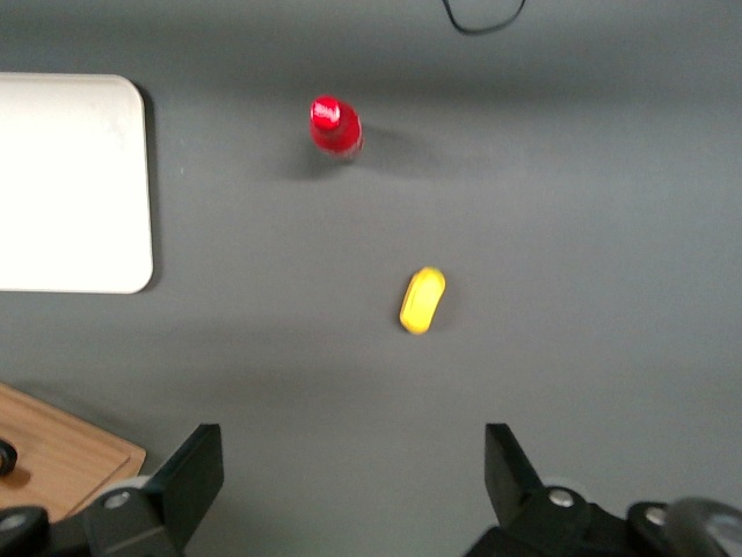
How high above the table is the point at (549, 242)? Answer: 0.000 m
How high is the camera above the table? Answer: 0.579 m
